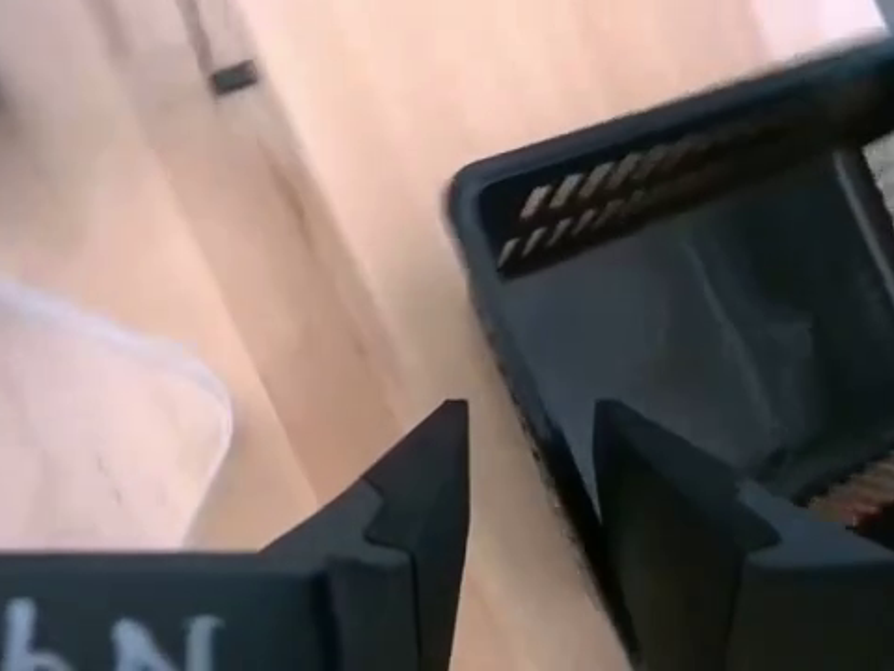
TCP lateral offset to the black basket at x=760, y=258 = right 5 inches
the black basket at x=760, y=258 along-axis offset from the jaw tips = 8 inches
